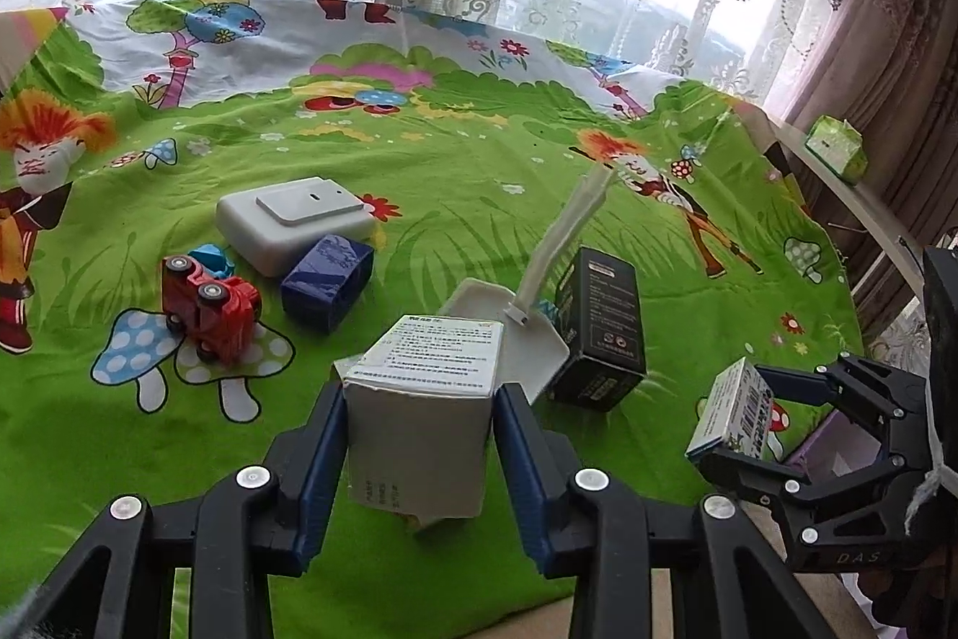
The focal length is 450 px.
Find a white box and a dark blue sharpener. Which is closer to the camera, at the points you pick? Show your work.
White box: pixel (417, 394), depth ≈ 10.4 cm
Dark blue sharpener: pixel (325, 283), depth ≈ 20.9 cm
Comparison: 10.4 < 20.9
Closer: white box
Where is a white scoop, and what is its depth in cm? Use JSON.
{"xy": [533, 352], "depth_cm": 20.7}
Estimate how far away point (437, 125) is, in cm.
41.8
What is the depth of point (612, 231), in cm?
34.3
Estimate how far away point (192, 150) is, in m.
0.306
